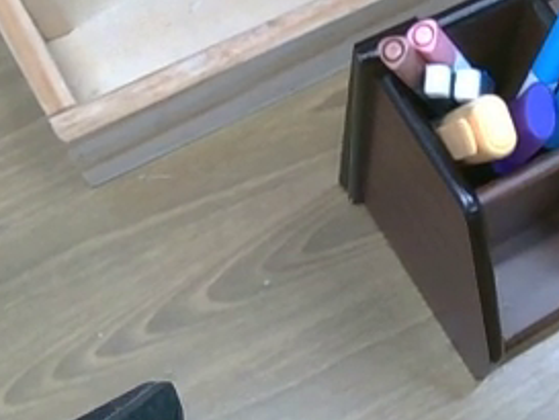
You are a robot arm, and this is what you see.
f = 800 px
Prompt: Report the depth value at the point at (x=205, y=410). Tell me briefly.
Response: The depth is 16.5 in.

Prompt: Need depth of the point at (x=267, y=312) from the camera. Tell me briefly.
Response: About 17.2 in.

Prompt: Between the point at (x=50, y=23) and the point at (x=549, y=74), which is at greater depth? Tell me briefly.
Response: The point at (x=50, y=23), by depth.

